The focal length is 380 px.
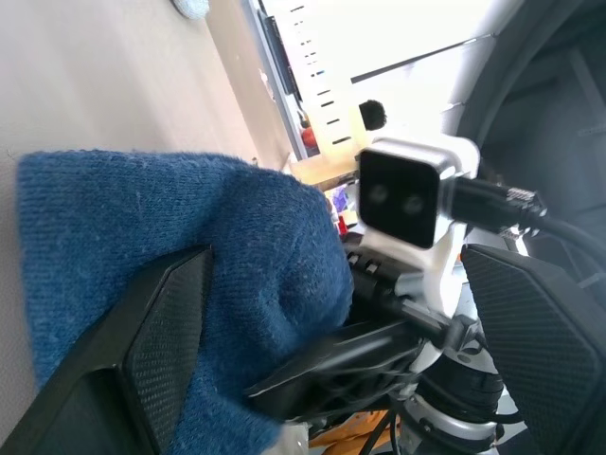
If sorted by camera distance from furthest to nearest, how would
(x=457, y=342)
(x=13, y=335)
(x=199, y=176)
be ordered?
(x=457, y=342) → (x=199, y=176) → (x=13, y=335)

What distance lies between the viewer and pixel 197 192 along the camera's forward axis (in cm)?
9.6

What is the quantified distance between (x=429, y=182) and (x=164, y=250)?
0.306 feet

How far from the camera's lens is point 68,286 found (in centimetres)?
7.3

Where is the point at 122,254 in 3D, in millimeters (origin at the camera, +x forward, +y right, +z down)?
(82, -40, 6)

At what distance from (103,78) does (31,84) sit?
0.04 m

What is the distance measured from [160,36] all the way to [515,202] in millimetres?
202

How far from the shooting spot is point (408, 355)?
5.47 inches

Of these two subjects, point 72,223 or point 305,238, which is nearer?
point 72,223

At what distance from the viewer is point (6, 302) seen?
69 mm

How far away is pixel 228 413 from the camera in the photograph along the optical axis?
0.10m

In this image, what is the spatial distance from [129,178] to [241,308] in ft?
0.14

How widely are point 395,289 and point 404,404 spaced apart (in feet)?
0.61

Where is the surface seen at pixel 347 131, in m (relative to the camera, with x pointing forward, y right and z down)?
(0.372, 0.042, -0.097)

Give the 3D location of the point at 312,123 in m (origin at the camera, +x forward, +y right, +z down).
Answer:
(0.382, 0.007, -0.108)

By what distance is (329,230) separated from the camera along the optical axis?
116 mm

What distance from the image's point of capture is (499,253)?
0.09m

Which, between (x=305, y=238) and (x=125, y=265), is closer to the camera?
(x=125, y=265)

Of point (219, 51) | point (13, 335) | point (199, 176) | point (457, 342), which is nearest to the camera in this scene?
point (13, 335)

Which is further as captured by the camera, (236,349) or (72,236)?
(236,349)

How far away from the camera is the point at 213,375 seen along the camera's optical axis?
0.10 metres

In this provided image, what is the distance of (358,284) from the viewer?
15.3 centimetres

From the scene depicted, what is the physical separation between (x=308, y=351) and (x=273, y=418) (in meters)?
0.02
